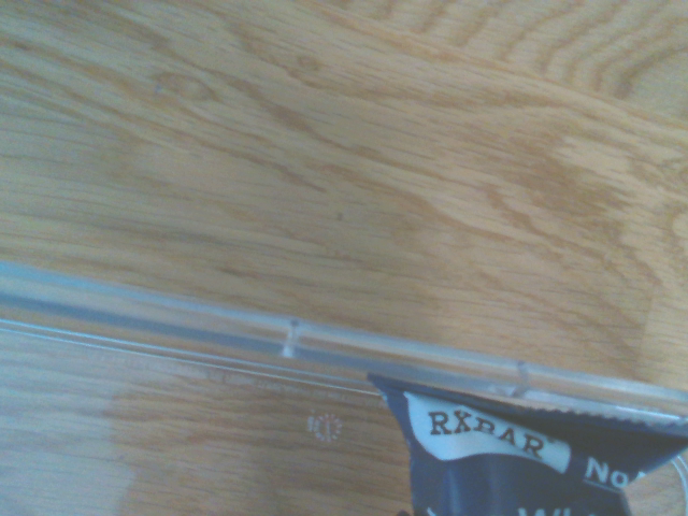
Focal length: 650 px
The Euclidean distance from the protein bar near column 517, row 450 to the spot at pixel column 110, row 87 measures 13.7 cm.
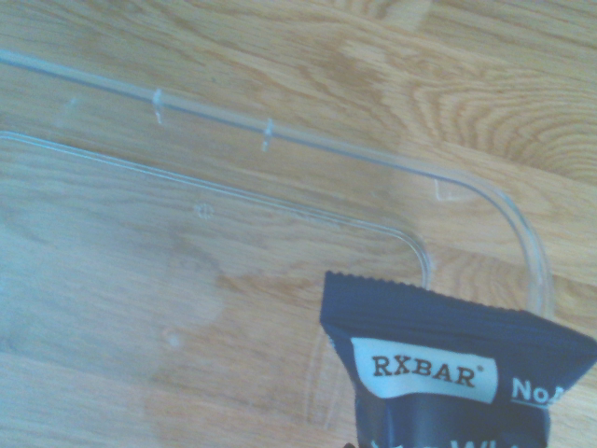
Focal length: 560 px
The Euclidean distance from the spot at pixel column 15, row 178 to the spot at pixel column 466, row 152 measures 22.3 cm.
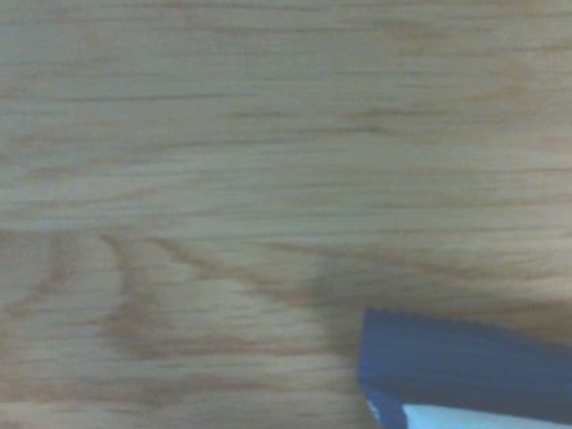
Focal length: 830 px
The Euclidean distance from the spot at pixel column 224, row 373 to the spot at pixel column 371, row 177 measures 4.4 cm.
